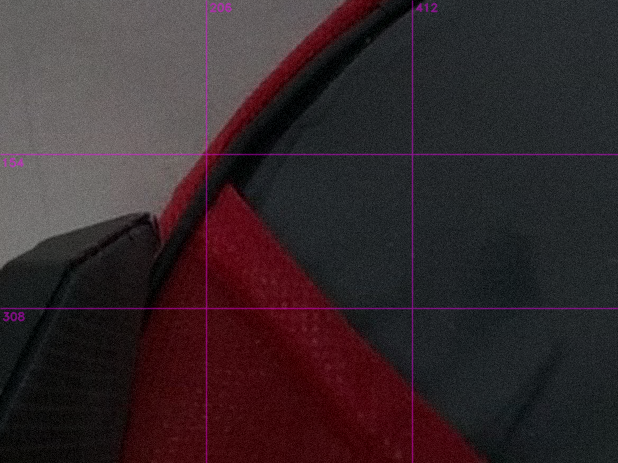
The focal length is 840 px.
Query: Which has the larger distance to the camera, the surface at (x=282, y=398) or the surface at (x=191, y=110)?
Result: the surface at (x=191, y=110)
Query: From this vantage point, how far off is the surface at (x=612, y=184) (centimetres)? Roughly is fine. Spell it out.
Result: eleven centimetres
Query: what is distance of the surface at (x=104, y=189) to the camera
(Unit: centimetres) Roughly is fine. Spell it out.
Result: twelve centimetres
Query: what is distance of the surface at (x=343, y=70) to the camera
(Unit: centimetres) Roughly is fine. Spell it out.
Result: eleven centimetres
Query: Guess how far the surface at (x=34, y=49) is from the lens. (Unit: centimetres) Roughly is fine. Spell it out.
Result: fourteen centimetres
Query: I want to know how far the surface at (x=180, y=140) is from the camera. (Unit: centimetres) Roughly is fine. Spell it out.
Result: twelve centimetres
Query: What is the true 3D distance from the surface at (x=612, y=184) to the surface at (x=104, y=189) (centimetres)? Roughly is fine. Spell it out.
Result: seven centimetres
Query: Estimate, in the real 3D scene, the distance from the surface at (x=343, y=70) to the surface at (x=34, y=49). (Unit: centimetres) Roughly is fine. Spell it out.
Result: six centimetres
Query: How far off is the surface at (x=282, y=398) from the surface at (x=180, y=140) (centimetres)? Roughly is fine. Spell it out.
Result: five centimetres
